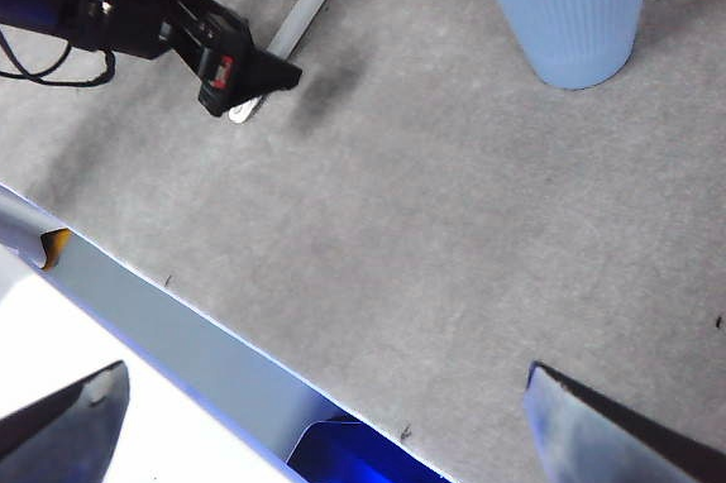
The handle at x=310, y=1, relative to the gripper: left side or right side? left
How far to the left or right of where the gripper is pointing is the cup at x=568, y=19? 111mm to the right
Gripper vs the cup at x=568, y=19 in the camera picture: move up or move down to point straight at it? up
How far is the cup at x=568, y=19 from where the picture was taken? approximately 266mm
How far in front of the end effector tip, along its axis, is the handle at x=310, y=1? approximately 362mm
